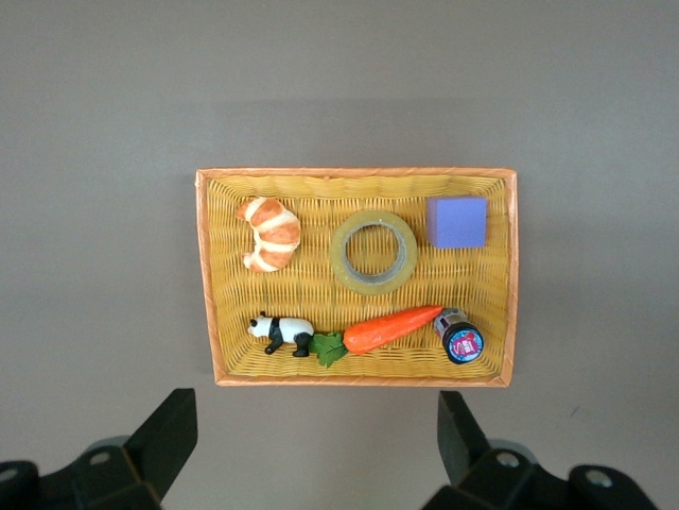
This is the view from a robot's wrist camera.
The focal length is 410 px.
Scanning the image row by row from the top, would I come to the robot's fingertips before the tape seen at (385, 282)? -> No
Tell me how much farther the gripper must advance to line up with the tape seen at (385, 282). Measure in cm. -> 36.7 cm
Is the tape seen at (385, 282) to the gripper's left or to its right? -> Right
